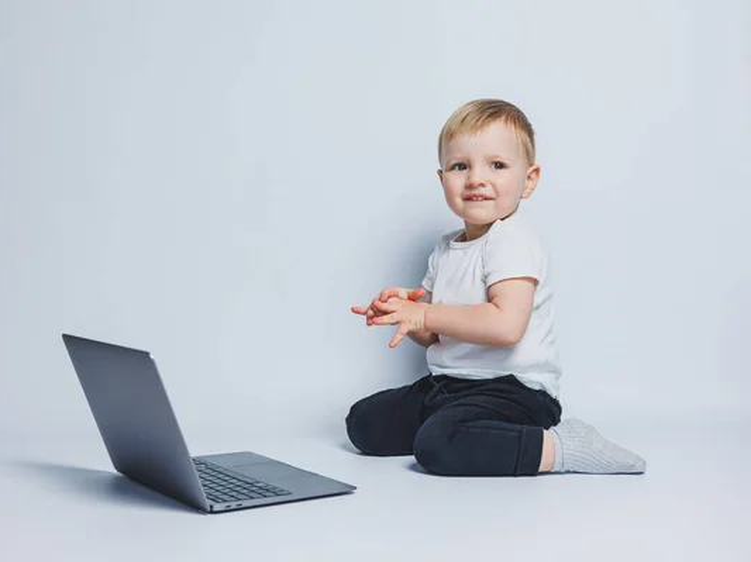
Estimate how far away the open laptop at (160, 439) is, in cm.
227.7
